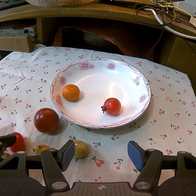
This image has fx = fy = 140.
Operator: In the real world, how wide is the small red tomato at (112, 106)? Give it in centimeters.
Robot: 3.0 cm
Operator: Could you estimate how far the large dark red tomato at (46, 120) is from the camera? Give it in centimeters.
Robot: 20.0 cm
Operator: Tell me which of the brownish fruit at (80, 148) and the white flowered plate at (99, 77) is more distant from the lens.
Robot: the white flowered plate
